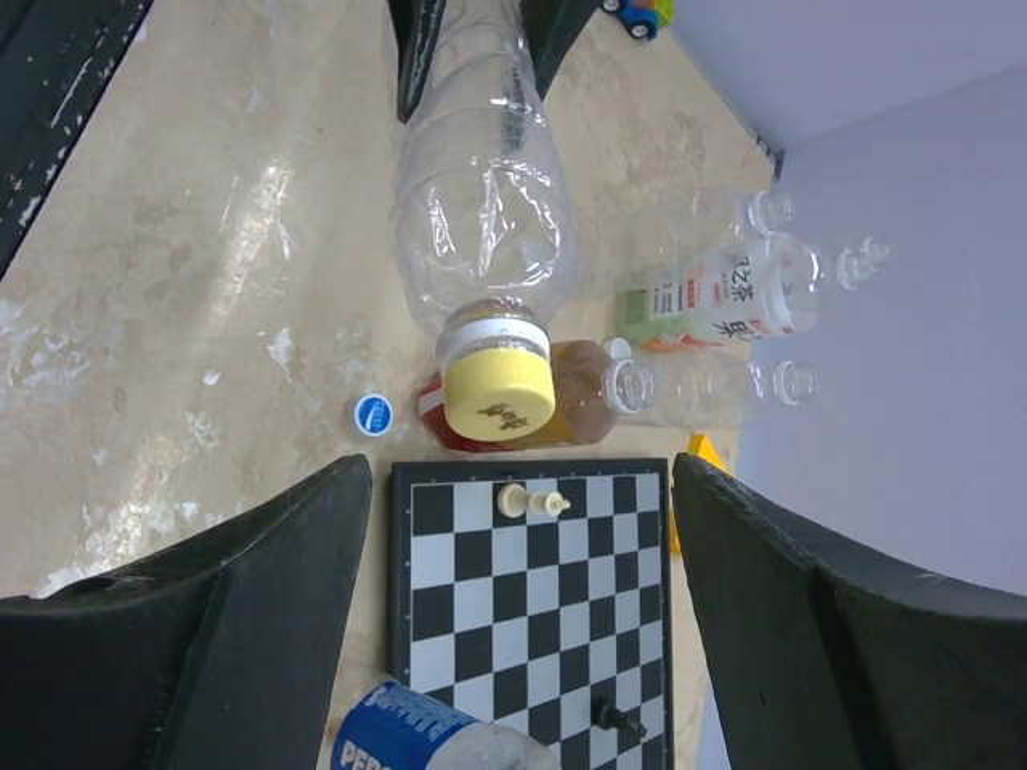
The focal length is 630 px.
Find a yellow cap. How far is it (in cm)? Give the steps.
Pixel: (498, 392)
Edge pixels: (443, 394), (554, 394)
Span in the image = 554 - 443 = 111 px
Physical span: about 2.9 cm
Depth = focal length * physical span / span in the image = 630 * 2.9 / 111 = 16.5 cm
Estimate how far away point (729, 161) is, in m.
0.818
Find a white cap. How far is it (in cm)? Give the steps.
Pixel: (373, 413)
Edge pixels: (373, 393), (373, 437)
Span in the image = 437 - 393 = 44 px
Physical span: about 2.9 cm
Depth = focal length * physical span / span in the image = 630 * 2.9 / 44 = 41.5 cm
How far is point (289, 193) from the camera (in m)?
0.414
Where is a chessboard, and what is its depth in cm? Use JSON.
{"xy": [530, 621], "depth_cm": 50.0}
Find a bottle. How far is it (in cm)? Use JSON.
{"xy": [483, 220], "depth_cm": 17.4}
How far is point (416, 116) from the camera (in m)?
0.205
